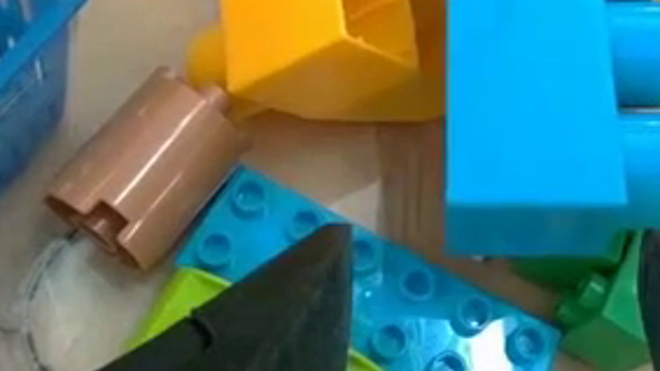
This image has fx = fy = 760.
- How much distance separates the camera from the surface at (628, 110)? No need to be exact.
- 17 cm.
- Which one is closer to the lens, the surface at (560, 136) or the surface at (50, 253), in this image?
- The surface at (560, 136).
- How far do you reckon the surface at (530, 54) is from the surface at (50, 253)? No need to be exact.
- 13 cm.
